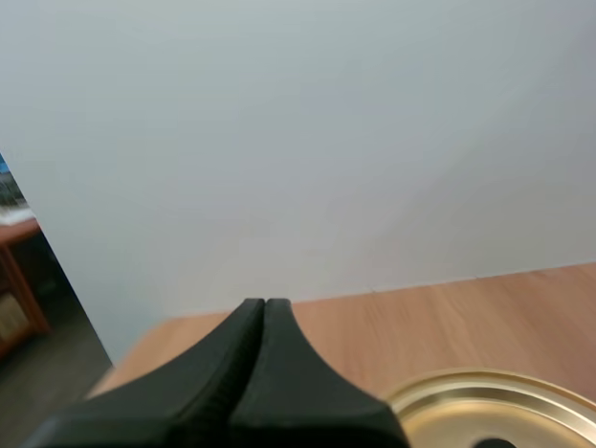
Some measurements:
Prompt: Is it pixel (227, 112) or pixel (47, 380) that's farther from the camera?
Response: pixel (47, 380)

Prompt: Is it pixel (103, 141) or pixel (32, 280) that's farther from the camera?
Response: pixel (32, 280)

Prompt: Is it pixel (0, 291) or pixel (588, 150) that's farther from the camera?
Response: pixel (0, 291)

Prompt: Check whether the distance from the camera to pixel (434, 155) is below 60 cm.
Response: Yes

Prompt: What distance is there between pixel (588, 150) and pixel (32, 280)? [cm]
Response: 269.2

